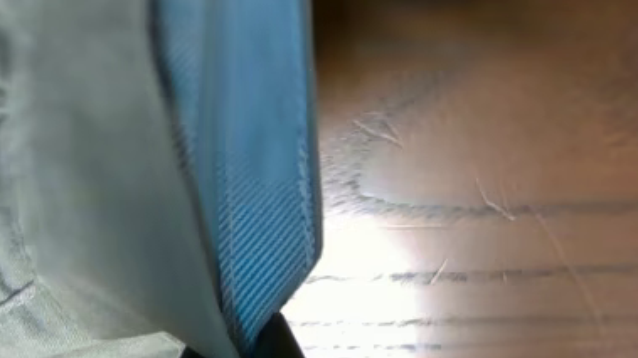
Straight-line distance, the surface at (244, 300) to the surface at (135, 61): 0.119 m.
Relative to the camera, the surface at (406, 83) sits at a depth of 0.173 m.
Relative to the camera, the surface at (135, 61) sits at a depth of 0.178 m.
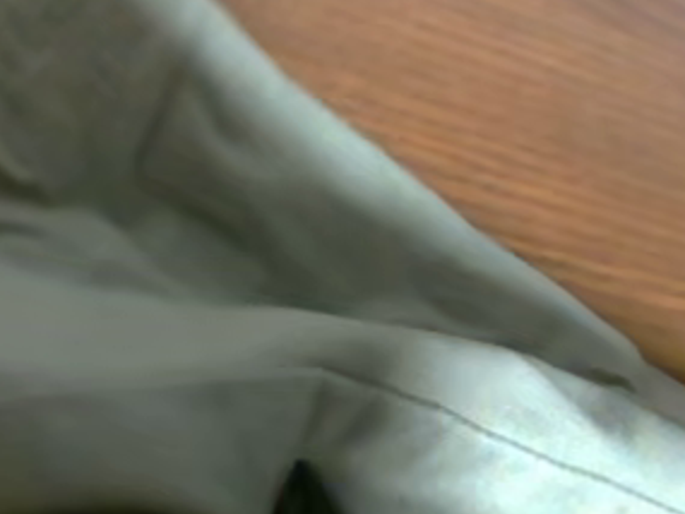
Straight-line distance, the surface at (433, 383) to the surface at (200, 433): 0.068 m.
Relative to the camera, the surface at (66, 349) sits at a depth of 0.187 m.
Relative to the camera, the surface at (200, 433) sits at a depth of 0.200 m.
